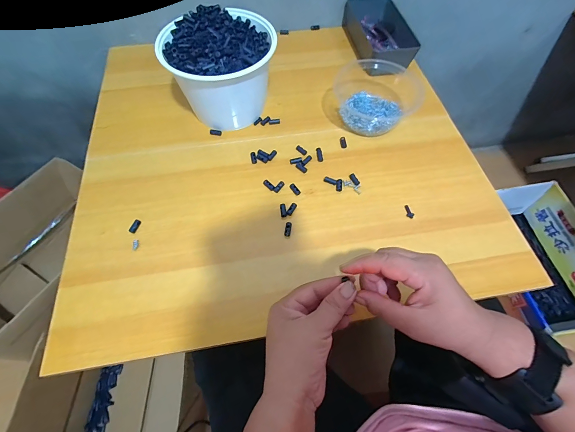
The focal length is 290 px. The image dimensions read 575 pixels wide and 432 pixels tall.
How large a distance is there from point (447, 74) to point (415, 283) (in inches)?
31.26

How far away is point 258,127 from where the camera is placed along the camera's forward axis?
1.581ft

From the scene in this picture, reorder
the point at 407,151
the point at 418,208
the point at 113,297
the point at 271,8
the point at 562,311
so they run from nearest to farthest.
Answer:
the point at 113,297 < the point at 418,208 < the point at 407,151 < the point at 271,8 < the point at 562,311

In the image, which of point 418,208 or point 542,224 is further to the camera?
point 542,224

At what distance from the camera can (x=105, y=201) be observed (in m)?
0.414

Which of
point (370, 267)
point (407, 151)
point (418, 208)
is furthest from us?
point (407, 151)

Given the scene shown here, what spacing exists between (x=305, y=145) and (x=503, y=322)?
33.3 cm

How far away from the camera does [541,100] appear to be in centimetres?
122.9

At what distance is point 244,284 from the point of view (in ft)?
1.203

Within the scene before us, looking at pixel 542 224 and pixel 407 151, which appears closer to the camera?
pixel 407 151

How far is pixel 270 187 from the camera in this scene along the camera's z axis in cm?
42.4

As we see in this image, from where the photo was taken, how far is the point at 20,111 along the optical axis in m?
0.688

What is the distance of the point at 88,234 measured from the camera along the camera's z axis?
38.8cm

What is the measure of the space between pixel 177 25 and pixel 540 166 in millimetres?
1180

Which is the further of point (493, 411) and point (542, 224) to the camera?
point (542, 224)

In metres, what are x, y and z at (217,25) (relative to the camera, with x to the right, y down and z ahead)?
(-0.104, -0.286, 0.437)

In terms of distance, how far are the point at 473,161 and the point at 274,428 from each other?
44.7cm

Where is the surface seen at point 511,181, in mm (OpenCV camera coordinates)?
(821, -126, 1066)

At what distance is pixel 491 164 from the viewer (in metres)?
1.080

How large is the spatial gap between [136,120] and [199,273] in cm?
30.0

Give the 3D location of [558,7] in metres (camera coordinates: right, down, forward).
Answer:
(0.622, -0.478, 0.669)

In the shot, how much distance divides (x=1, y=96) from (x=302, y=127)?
687 mm

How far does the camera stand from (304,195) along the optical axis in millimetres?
419
